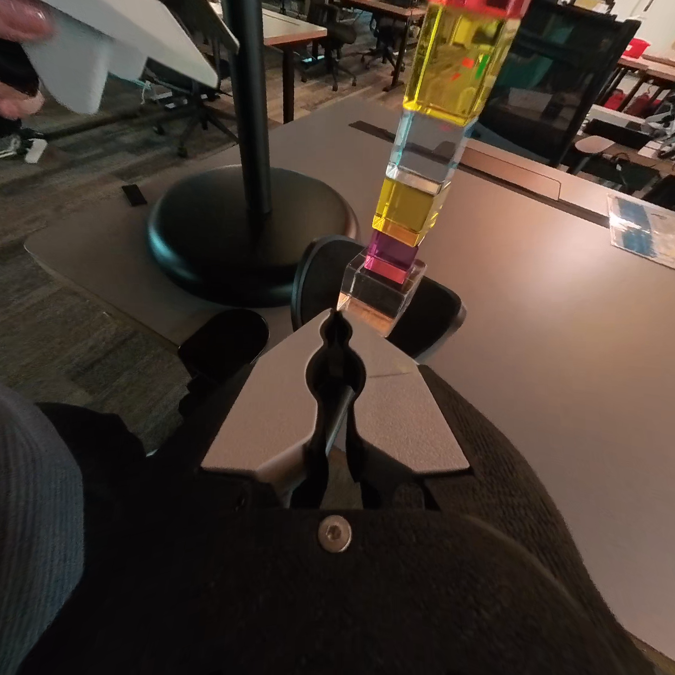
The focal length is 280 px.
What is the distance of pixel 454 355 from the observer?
285 mm

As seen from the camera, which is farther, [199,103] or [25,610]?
[199,103]

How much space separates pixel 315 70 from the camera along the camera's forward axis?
11.865ft

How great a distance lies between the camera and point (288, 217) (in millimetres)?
328

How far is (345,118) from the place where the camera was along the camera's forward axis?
61.7 centimetres

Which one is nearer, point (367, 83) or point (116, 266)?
point (116, 266)

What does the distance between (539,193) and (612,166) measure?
134.4cm

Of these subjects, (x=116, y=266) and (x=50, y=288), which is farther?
(x=50, y=288)

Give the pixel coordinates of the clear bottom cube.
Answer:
(380,296)

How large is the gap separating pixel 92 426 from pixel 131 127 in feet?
9.337

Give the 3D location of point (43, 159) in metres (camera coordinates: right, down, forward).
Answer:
(-1.848, -1.120, 1.782)

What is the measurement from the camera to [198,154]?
2.084 m

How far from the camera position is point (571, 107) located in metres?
0.986

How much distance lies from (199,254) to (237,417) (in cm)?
25.1

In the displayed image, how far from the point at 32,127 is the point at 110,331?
2.031m

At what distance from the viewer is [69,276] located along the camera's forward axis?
0.278 m

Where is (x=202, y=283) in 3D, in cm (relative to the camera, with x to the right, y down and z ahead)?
(-13.1, -5.2, 27.5)

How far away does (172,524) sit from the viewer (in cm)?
5.5
